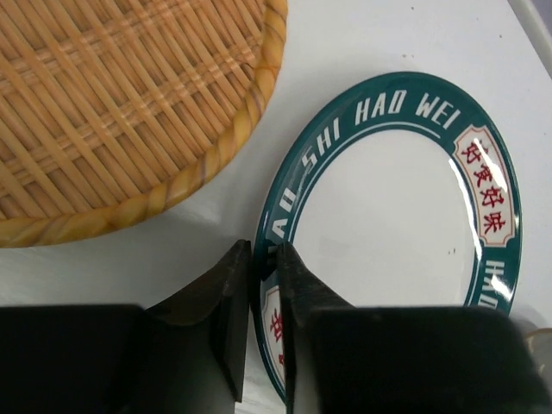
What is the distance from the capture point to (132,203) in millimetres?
112

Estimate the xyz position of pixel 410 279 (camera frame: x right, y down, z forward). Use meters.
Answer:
(0.079, 0.040, 0.200)

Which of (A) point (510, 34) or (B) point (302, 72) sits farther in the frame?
(A) point (510, 34)

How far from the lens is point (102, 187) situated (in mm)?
111

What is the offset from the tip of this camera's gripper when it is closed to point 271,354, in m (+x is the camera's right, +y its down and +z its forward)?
(0.003, 0.048, 0.001)

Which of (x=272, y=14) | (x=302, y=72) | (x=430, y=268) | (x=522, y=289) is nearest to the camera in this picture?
(x=272, y=14)

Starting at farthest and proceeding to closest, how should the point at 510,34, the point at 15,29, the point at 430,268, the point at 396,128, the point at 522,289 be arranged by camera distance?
the point at 522,289, the point at 510,34, the point at 430,268, the point at 396,128, the point at 15,29

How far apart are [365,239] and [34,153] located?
0.492 ft

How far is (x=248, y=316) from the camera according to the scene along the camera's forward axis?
0.453 ft

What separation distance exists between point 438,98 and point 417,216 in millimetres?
67

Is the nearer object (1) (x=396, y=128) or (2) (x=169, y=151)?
(2) (x=169, y=151)

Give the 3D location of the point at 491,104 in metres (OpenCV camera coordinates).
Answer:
(0.150, -0.076, 0.235)

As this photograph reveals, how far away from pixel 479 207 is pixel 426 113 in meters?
0.077

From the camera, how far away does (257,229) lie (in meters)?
0.144

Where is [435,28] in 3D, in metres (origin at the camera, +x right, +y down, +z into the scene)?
(0.097, -0.113, 0.205)

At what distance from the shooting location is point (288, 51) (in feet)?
0.521

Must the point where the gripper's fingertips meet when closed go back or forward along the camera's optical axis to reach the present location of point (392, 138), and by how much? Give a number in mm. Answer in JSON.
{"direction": "forward", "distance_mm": 35}

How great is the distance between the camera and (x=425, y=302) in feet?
0.682

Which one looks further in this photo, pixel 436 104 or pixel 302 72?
pixel 436 104

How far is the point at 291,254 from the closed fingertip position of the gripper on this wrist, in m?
0.026

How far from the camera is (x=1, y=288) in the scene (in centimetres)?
11.2

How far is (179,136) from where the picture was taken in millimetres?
122

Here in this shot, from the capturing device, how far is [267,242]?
14.5 cm

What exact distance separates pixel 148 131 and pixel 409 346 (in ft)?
0.368

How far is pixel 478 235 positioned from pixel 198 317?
0.697ft

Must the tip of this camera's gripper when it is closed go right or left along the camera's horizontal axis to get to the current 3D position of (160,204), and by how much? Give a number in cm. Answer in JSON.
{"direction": "left", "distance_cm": 3.4}

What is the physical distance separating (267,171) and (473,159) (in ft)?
0.444
